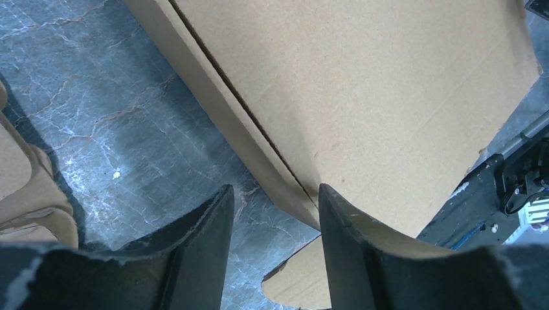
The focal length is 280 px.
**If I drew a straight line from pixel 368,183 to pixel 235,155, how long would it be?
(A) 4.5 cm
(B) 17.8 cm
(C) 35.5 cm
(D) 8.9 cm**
(D) 8.9 cm

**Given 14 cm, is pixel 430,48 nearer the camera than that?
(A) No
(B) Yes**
(A) No

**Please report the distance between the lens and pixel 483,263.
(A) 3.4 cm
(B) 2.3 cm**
(A) 3.4 cm

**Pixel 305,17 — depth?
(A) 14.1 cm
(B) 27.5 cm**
(A) 14.1 cm

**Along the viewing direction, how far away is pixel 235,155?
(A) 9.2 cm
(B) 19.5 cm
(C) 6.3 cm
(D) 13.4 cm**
(B) 19.5 cm

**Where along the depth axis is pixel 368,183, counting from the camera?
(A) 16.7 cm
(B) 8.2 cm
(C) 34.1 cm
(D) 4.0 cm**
(A) 16.7 cm

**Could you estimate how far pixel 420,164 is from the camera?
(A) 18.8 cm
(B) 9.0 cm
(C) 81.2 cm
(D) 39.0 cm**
(A) 18.8 cm

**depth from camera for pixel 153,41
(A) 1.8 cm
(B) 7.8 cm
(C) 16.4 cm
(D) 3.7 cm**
(C) 16.4 cm

